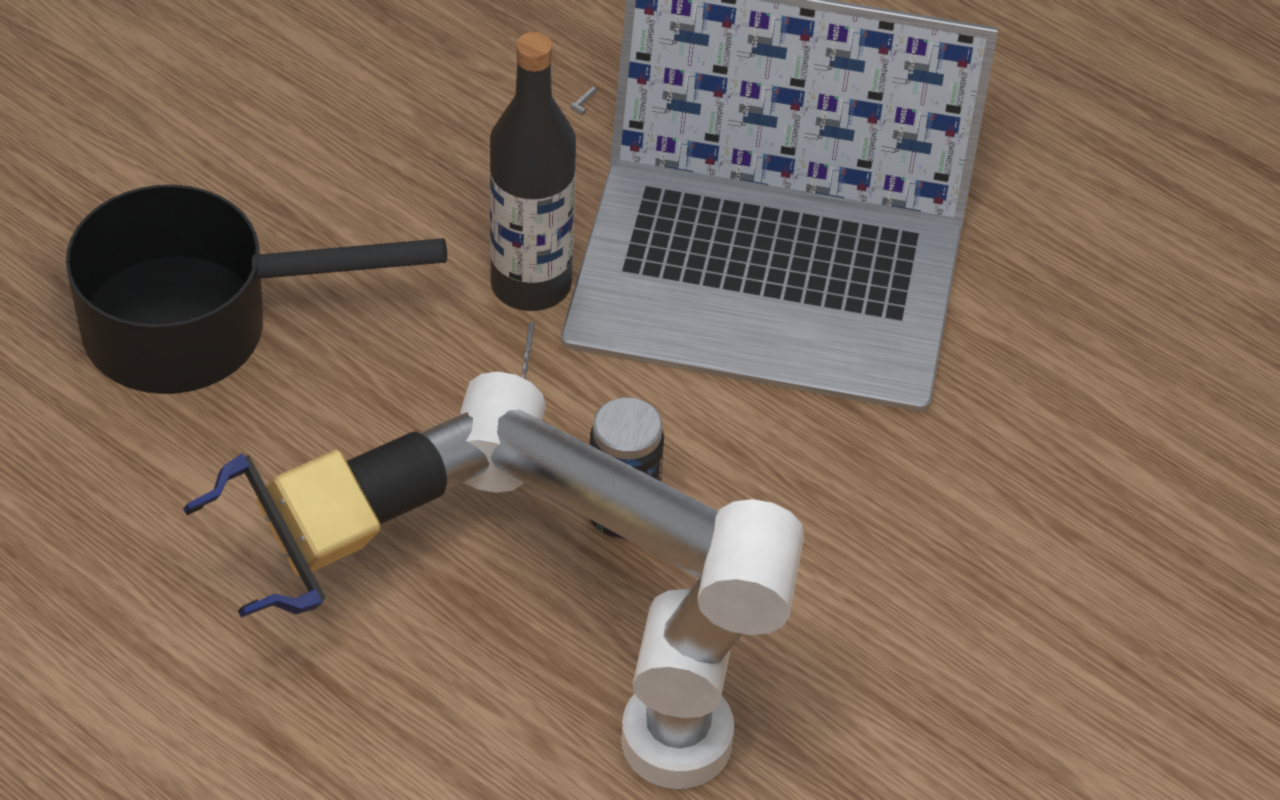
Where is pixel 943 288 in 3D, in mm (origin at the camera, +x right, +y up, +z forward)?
(282, 103, 2654)

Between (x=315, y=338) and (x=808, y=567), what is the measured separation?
0.50 metres

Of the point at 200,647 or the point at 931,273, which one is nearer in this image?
the point at 200,647

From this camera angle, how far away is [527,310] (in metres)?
2.63

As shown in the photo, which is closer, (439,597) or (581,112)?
(439,597)

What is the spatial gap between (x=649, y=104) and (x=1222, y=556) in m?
0.68

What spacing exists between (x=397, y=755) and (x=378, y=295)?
0.50 m

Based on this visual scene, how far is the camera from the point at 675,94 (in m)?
2.68

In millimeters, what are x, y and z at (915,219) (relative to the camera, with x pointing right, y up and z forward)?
(261, 171, 2708)

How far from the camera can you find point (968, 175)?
8.770ft

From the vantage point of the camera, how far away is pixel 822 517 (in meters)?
2.50

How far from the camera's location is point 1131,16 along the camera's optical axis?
9.565 ft

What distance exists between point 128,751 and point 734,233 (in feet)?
2.51

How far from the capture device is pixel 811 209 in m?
2.71

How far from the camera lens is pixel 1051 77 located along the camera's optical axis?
285.5 cm

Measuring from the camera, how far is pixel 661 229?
2686mm

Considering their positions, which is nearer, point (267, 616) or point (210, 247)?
point (267, 616)
